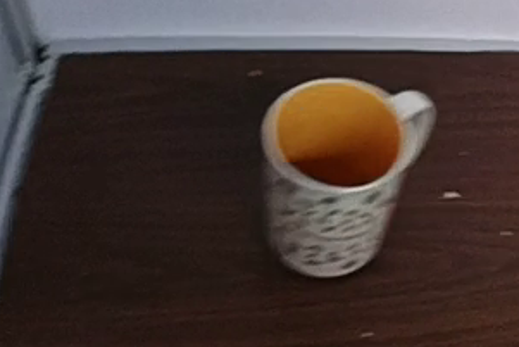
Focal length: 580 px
What is the maximum extent of the patterned mug? Roughly is fine.
14 centimeters
Report the depth value at the patterned mug. Roughly is fine.
39 centimeters
will need to grip the patterned mug, how wide is it
Roughly is fine.
9 centimeters
